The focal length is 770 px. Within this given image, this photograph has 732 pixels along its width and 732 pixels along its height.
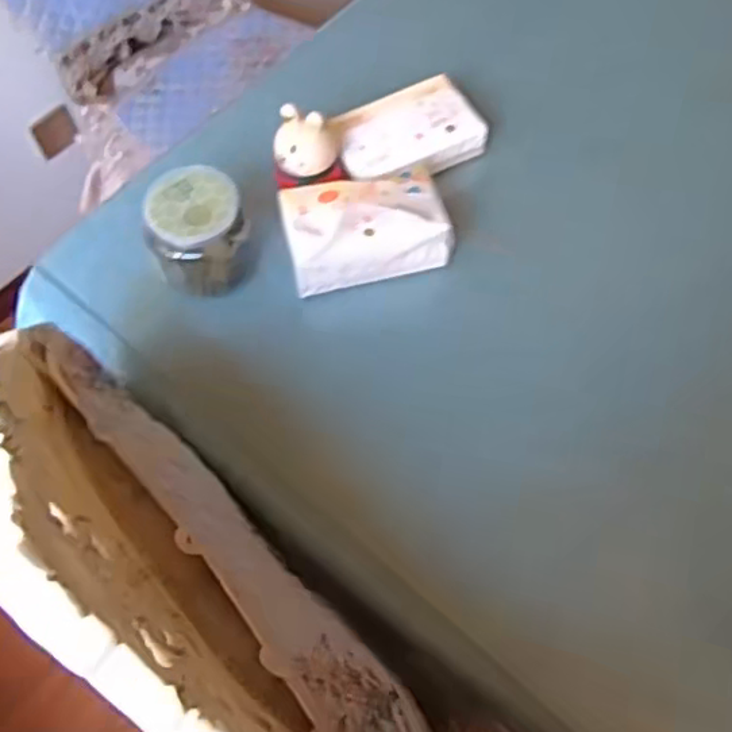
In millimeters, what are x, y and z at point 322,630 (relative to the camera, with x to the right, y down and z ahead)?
(-31, 189, 552)

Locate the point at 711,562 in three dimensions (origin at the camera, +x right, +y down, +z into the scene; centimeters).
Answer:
(36.1, 20.5, 80.7)

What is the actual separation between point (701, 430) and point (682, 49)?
0.40 meters

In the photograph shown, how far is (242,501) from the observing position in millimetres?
706

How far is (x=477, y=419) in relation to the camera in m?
0.94

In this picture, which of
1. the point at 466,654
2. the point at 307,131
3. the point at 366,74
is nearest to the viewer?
the point at 466,654

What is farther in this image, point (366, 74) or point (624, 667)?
point (366, 74)

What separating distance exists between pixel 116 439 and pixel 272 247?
1.086 ft

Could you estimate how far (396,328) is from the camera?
935mm

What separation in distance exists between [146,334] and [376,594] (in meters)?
0.34

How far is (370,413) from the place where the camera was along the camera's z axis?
3.099ft

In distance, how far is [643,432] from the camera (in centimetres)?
86.3

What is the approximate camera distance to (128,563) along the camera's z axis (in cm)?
51.4

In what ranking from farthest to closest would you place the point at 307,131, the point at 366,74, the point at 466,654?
the point at 366,74 > the point at 307,131 > the point at 466,654

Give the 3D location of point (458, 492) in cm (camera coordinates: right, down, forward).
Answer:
(11.3, 15.4, 94.2)

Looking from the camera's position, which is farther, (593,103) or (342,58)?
(342,58)

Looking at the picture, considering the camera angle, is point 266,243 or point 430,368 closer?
point 266,243

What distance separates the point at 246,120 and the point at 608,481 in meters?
0.60

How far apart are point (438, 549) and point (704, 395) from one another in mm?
353

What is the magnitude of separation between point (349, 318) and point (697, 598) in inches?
19.32

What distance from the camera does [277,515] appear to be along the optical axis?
699 mm

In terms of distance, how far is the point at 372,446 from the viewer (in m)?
0.95

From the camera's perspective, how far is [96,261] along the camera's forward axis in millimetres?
822
